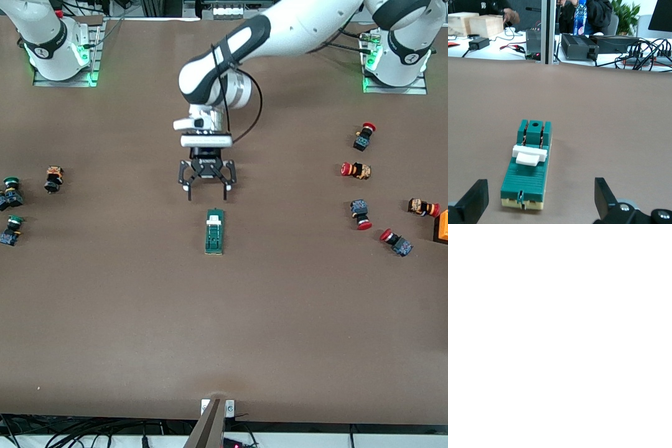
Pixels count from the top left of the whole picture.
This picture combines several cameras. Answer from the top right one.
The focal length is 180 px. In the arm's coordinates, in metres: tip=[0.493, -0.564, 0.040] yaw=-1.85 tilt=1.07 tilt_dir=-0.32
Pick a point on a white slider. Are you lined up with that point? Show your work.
White slider: at (528, 155)
Where the gripper would land if lowered straight down: (541, 195)
Offset right in the image ≈ -0.016 m
Offset up in the image ≈ 0.036 m
Image right, in the arm's axes = (cos(yaw), sin(yaw)) = (cos(-1.85), sin(-1.85)) = (-0.276, -0.961)
Image up, in the arm's axes = (-sin(yaw), cos(yaw)) = (0.961, -0.276)
Move = offset right × image right + offset up × image up = -0.016 × (-0.276, -0.961) + 0.036 × (0.961, -0.276) = (0.039, 0.005) m
New position = tip + move = (0.493, -0.564) + (0.039, 0.005) = (0.532, -0.559) m
Distance to move = √(0.039² + 0.005²) = 0.039 m
Lined up (within 0.02 m)? 0.039 ≥ 0.02, so no
